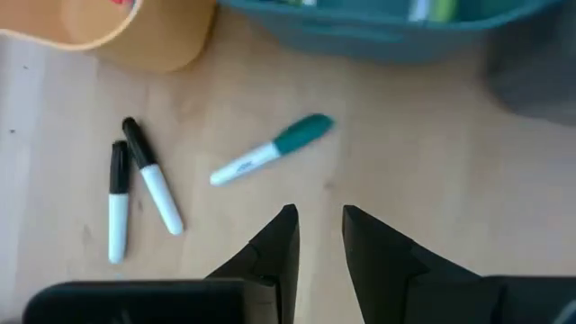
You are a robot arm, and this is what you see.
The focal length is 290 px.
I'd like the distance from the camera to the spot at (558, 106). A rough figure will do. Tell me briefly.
It's 0.16m away.
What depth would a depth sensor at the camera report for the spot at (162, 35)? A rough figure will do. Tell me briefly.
Close to 0.15m.
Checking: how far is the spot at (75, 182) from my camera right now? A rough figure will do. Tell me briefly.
The camera is 0.22m from the spot at (75, 182).
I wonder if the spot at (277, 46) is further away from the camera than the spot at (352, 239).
yes
